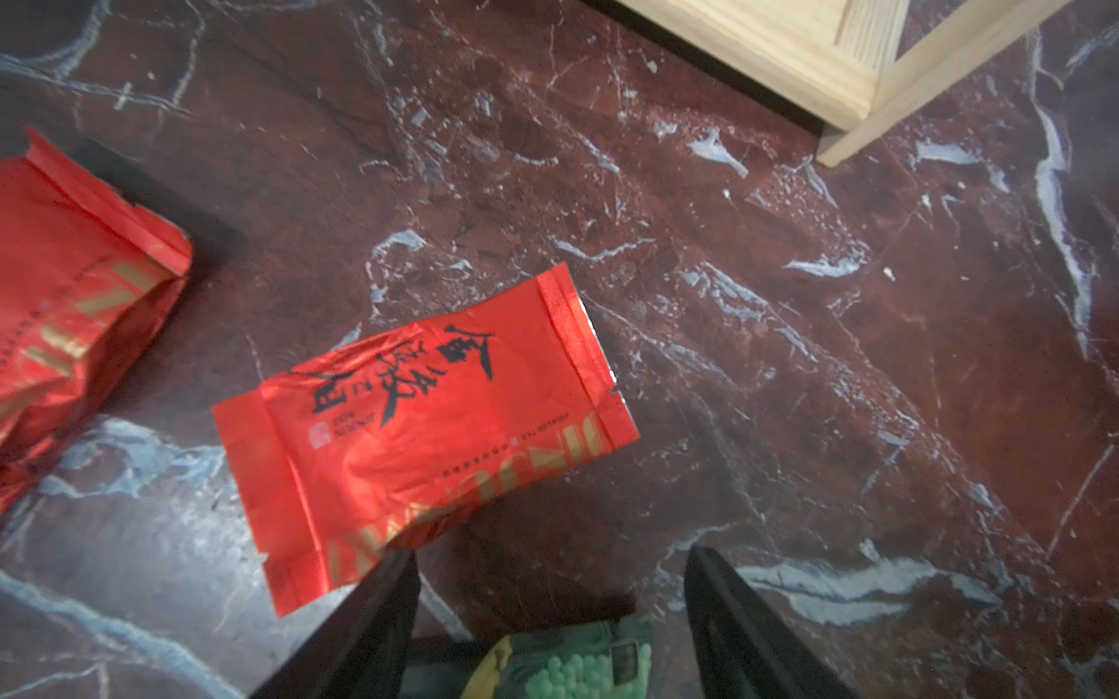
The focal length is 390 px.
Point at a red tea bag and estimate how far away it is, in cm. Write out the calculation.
Pixel: (456, 409)
Edge pixels: (246, 510), (601, 350)
Size in pixels = √((601 - 246)² + (510 - 350)²) = 389 px
Real size ≈ 10.3 cm
Distance = focal length · real size / size in pixels = 390 · 10.3 / 389 = 10.3 cm
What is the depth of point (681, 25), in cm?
13.9
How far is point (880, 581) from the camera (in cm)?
14.0
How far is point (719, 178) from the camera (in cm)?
15.5
